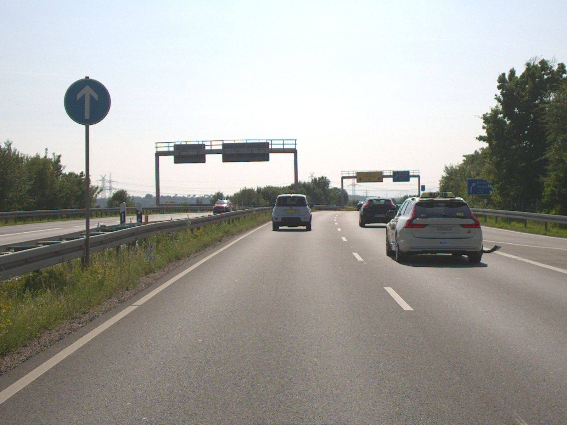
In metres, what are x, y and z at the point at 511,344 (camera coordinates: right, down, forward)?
(2.31, 1.33, 12.27)

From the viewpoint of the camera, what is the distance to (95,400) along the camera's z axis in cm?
880

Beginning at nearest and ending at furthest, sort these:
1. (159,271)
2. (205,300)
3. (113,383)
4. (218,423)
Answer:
(218,423) → (113,383) → (205,300) → (159,271)

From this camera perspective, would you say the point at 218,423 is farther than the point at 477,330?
No

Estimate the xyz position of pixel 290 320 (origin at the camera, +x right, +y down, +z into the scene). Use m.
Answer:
(0.08, 1.26, 14.21)

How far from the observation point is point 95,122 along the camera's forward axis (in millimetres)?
19994

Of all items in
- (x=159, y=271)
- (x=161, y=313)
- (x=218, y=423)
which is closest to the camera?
(x=218, y=423)

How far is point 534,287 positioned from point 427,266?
559cm

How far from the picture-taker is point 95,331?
13033 mm

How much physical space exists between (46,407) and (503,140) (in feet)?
205

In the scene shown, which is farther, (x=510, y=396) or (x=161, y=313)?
(x=161, y=313)

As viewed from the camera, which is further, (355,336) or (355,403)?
(355,336)

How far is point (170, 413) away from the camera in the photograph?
838 centimetres

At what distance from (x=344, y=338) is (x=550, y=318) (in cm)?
325

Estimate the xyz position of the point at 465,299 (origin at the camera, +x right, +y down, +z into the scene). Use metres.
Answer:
(2.57, 1.22, 17.10)

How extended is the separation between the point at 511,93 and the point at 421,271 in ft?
157

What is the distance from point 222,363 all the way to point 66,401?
2.24m

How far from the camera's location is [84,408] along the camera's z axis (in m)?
8.48

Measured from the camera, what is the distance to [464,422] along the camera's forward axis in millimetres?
8173

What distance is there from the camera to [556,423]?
8.00 metres

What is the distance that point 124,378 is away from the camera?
32.2ft

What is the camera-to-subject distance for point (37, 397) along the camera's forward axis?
893 centimetres

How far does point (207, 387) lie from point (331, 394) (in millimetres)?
970
